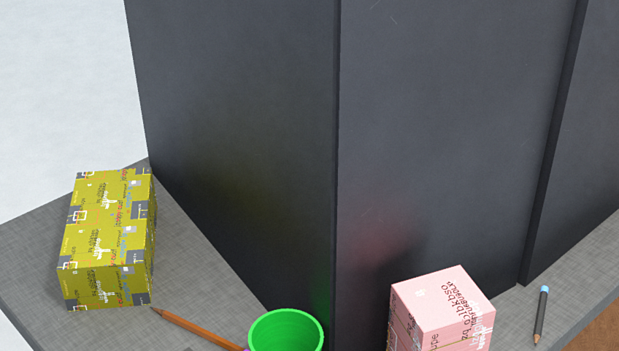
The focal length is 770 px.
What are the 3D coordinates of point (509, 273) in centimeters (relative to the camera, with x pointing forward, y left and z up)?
(85.3, -22.0, -10.8)

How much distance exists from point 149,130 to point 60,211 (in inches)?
6.03

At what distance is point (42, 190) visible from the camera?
239.1 centimetres

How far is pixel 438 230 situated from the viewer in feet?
2.400

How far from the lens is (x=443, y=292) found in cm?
69.6

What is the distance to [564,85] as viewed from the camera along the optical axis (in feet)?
2.359

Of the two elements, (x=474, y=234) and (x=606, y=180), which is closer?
(x=474, y=234)

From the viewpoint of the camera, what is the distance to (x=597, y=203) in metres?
0.915

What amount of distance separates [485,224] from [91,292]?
0.423m

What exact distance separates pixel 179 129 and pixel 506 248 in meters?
0.390

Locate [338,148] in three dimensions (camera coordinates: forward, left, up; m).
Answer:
(0.597, -0.022, 0.021)

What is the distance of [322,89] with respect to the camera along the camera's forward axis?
22.83 inches

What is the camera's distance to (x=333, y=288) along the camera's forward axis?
0.691m

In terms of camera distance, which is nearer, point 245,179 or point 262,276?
point 245,179

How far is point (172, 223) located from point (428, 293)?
0.392 m

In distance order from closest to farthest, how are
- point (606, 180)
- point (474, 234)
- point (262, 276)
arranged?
point (474, 234)
point (262, 276)
point (606, 180)

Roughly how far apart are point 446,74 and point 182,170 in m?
0.417

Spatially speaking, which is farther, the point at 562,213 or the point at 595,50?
the point at 562,213

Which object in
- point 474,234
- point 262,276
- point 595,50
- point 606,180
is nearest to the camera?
point 595,50

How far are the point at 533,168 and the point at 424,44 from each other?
0.795 ft

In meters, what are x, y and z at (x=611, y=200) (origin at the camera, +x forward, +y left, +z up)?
(0.946, -0.369, -0.031)

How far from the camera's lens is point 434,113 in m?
0.641

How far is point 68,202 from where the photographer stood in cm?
100.3
